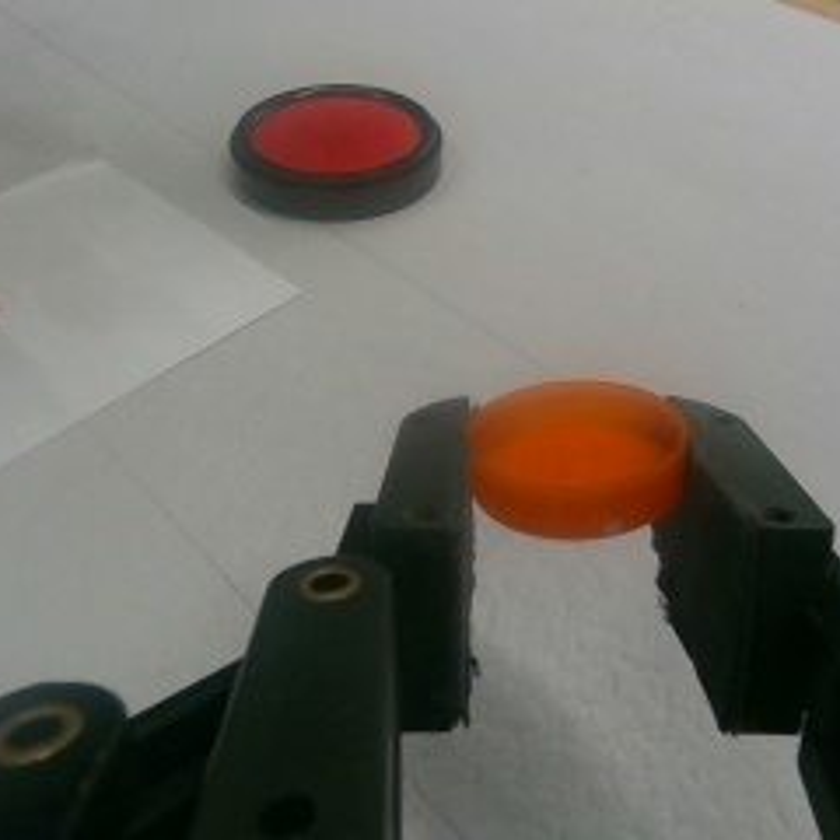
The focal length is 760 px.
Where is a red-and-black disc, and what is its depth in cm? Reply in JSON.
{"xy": [337, 145], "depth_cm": 24.4}
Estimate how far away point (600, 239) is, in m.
0.237
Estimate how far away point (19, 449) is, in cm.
17.0
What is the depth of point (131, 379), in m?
0.186
